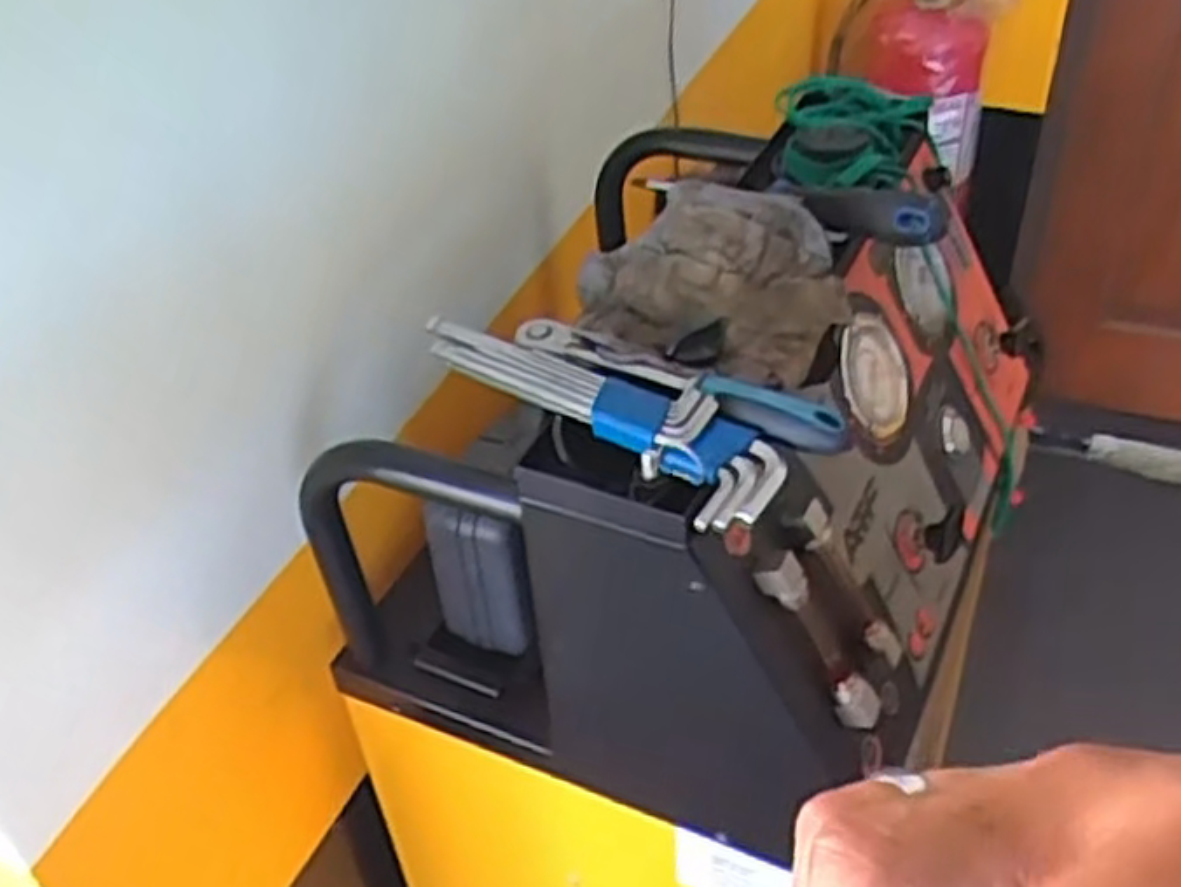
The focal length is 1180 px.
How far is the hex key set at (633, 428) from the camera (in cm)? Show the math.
Edge pixels: (433, 319), (752, 525)
Physical size ≈ 19.3 cm
Size in pixels = √((752 − 433)² + (525 − 319)²) = 380 px
Depth = focal length × physical size / size in pixels = 1180 × 19.3 / 380 = 59.9 cm
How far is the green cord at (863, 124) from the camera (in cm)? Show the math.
Edge pixels: (776, 105), (930, 105)
Physical size ≈ 10.3 cm
Size in pixels = 930 − 776 = 154 px
Depth = focal length × physical size / size in pixels = 1180 × 10.3 / 154 = 78.9 cm
